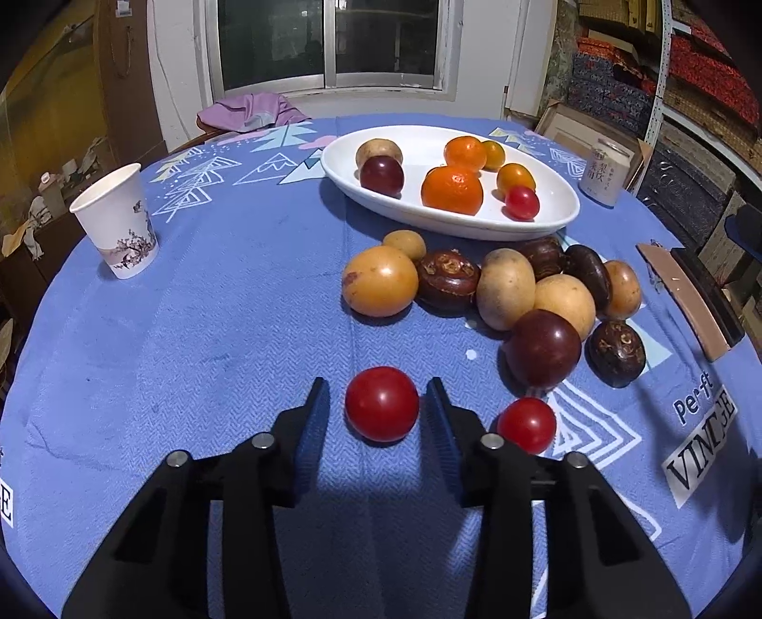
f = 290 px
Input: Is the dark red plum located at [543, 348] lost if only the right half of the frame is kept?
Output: no
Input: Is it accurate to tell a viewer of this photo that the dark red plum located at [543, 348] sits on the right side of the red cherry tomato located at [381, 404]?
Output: yes
